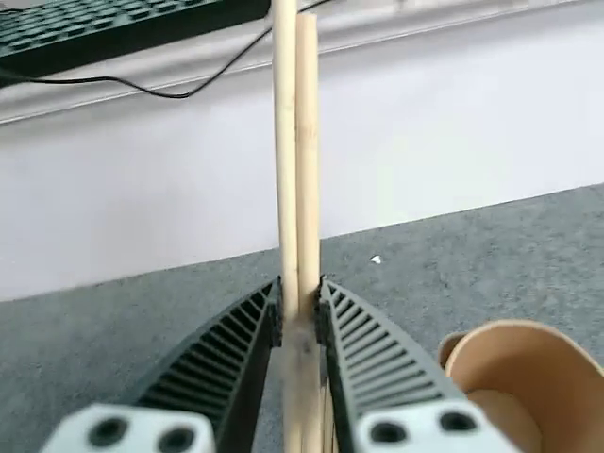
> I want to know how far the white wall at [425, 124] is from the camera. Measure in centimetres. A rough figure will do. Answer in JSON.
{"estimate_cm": 41}
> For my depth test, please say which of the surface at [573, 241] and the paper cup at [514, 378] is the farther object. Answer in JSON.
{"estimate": "surface at [573, 241]"}
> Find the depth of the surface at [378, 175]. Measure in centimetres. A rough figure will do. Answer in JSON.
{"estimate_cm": 45}
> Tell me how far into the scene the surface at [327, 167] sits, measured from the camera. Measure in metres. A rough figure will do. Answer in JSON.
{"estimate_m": 0.43}
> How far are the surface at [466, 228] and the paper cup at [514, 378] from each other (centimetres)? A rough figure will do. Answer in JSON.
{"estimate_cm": 26}
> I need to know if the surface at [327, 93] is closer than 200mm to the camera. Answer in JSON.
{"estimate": false}
